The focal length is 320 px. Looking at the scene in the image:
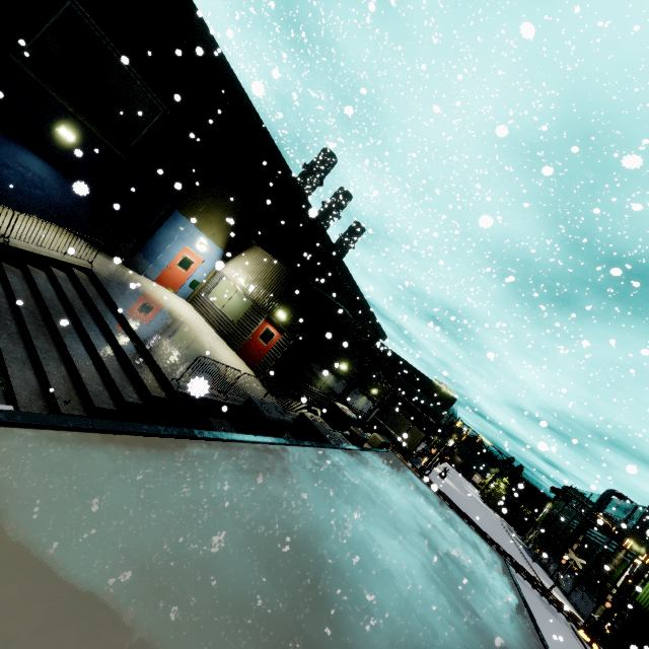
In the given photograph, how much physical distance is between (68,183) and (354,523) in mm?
15588

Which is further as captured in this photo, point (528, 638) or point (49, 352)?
point (49, 352)

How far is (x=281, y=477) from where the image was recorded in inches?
85.4

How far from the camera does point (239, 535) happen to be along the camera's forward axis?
1394 mm

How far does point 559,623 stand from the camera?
26.4m

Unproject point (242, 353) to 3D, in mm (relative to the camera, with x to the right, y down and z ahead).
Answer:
(-4045, 1432, 16078)

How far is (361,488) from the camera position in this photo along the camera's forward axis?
3.27 metres

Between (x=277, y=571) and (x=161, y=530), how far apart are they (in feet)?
1.80

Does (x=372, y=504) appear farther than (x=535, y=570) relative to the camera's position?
No

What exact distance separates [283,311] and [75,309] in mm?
8515

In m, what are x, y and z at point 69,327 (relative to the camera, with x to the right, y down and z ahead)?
(-6.74, 0.07, 8.57)

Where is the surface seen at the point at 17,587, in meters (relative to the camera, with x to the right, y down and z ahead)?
(-0.69, 0.59, 0.73)

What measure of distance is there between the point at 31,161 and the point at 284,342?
444 inches

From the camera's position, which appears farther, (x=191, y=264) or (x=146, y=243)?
(x=191, y=264)

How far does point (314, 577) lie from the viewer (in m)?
1.52

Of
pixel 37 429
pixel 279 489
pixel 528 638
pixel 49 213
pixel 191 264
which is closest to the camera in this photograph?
pixel 37 429

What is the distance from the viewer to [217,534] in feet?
4.28

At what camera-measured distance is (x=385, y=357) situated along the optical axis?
171 feet

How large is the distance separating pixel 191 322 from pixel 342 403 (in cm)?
1112

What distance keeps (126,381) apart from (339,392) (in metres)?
14.7

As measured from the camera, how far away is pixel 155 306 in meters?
13.0

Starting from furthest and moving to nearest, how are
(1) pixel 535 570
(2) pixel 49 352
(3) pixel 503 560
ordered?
(1) pixel 535 570 > (2) pixel 49 352 > (3) pixel 503 560

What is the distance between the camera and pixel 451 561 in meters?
3.38
